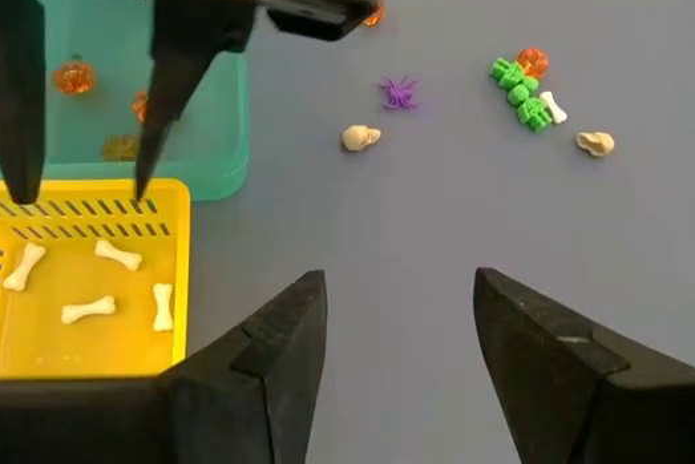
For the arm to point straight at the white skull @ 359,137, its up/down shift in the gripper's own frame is 0.4 in up.
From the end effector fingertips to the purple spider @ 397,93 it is 8.4 in.
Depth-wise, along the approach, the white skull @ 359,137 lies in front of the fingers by 6.9 in.
